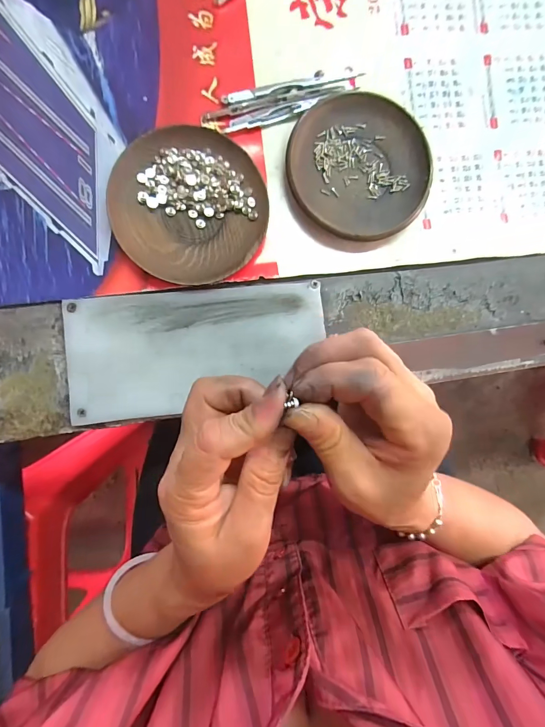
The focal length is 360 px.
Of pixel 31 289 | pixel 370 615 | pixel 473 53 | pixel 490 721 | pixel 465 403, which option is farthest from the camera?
pixel 465 403

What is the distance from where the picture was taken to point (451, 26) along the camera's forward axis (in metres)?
0.30

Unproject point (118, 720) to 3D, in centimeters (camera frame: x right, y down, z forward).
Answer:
(-7.5, 17.5, 17.4)

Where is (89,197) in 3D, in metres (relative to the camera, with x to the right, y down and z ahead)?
(-0.140, -0.127, 0.272)

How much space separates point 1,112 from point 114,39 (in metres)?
0.10

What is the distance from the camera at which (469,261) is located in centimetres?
30.1

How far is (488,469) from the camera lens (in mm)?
1027

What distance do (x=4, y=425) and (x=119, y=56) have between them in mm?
294

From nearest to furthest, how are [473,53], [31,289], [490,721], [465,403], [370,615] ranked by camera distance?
[490,721]
[370,615]
[31,289]
[473,53]
[465,403]

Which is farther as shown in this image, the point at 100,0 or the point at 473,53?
the point at 473,53

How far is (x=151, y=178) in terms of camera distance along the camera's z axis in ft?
0.87

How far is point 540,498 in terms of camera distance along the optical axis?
1.05 metres

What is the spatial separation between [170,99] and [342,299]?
0.21 m

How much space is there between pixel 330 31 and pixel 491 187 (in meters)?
0.19

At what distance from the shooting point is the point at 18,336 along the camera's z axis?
268 mm

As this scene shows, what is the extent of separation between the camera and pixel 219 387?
17.9 centimetres

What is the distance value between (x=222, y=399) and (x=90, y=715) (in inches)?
6.53

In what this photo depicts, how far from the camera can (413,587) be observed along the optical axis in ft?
0.75

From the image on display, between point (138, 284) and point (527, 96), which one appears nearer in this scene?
point (138, 284)

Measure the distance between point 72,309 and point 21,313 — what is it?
0.133ft

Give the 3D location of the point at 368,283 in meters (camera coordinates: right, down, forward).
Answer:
(0.080, -0.066, 0.296)

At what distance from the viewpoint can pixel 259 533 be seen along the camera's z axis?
0.18m

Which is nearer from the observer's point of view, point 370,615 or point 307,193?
point 370,615
